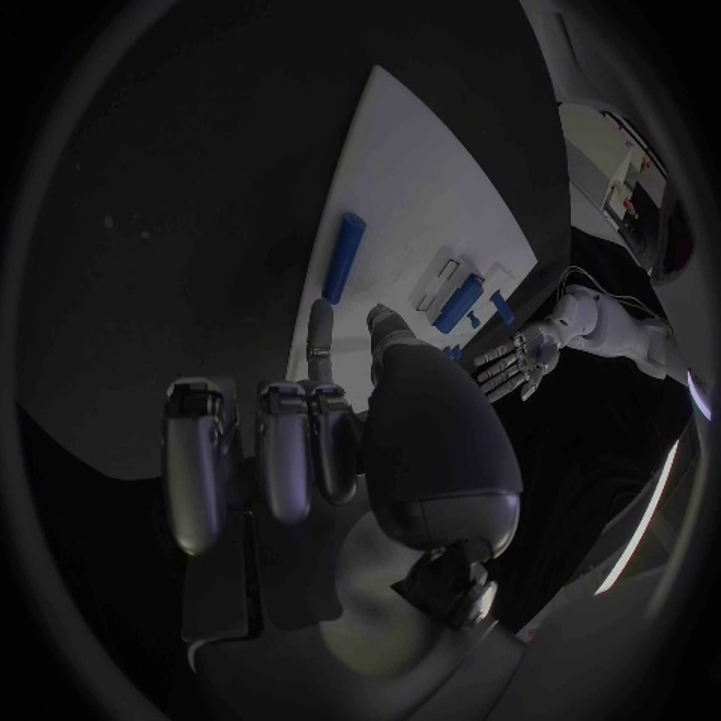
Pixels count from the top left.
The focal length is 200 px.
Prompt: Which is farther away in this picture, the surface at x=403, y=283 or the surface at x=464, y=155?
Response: The surface at x=403, y=283 is further.

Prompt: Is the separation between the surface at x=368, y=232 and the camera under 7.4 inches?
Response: Yes.

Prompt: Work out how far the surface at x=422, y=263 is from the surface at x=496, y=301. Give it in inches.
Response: Best guess: 6.9 inches.

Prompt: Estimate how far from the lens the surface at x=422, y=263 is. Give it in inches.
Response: 6.4 inches from the camera.

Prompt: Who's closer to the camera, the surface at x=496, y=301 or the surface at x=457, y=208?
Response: The nearer one is the surface at x=457, y=208.

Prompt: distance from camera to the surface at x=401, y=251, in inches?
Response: Its depth is about 5.7 inches.

